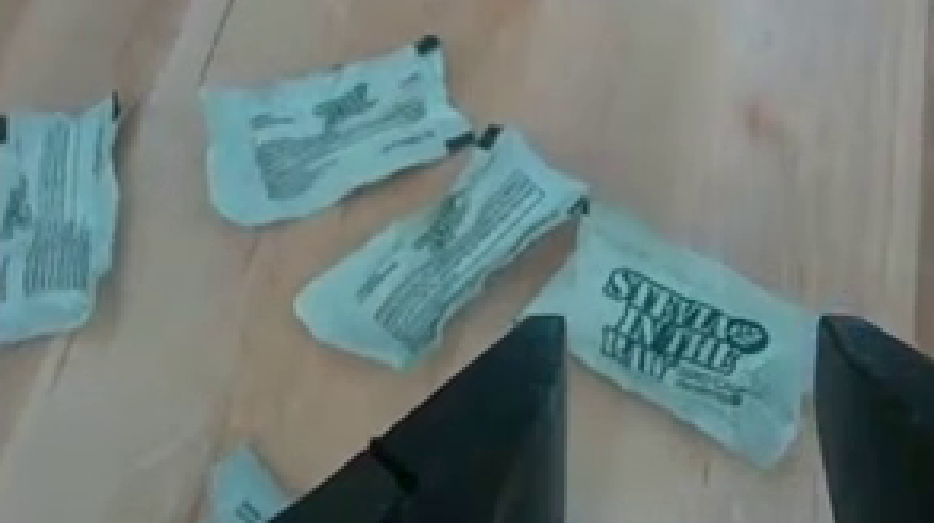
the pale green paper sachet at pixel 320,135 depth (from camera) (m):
0.23
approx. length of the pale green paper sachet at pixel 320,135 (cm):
6
